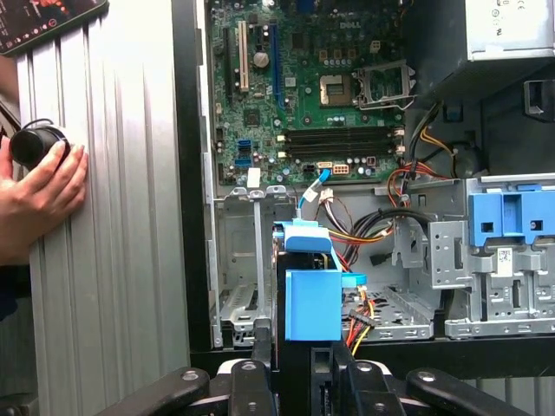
1. Is point <449, 349> nearer the camera than the table at <114, 261>, or is it the reverse? Reply in plain English.
I'd say point <449, 349>.
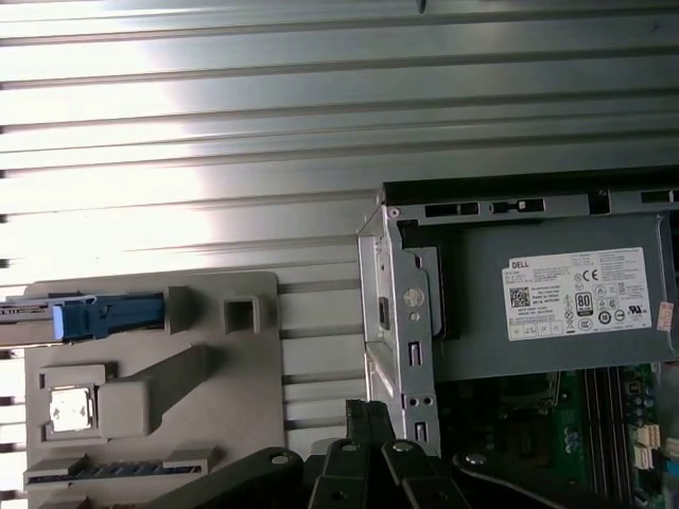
2. Is point <347, 136> nearer the camera than point <422, 292>, or is it the reverse? Reply in plain English.
I'd say point <422, 292>.
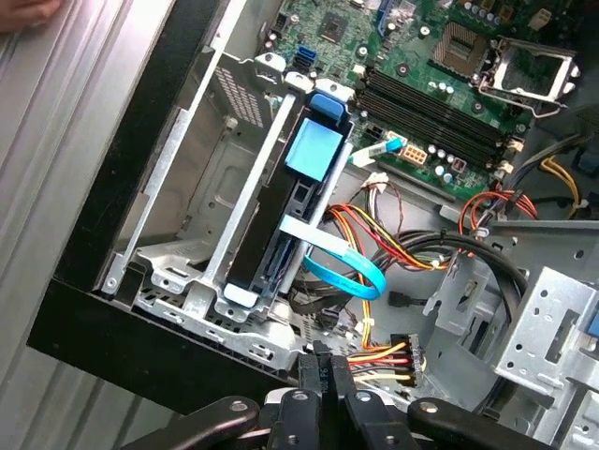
3. Is point <31, 217> nearer the camera than the disk at <298, 202>, or is it the reverse? Reply in plain English.
I'd say the disk at <298, 202>.
